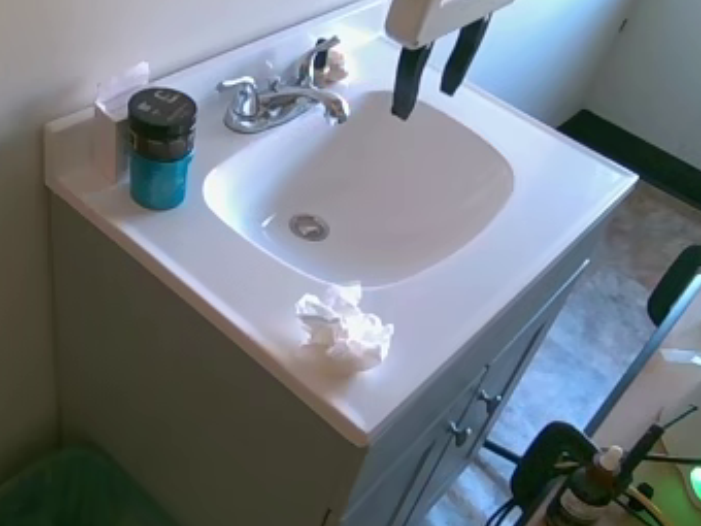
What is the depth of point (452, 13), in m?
0.743
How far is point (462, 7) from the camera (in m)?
0.751
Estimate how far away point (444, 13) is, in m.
0.731
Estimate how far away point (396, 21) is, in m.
0.719
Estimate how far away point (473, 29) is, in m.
0.826
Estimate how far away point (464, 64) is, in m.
0.849
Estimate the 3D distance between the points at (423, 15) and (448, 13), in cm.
4.5
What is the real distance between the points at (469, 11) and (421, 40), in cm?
7.6
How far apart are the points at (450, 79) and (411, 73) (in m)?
0.105
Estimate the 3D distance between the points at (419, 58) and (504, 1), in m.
0.126
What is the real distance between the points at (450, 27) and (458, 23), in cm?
1.4
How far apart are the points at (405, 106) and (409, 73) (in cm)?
3.9
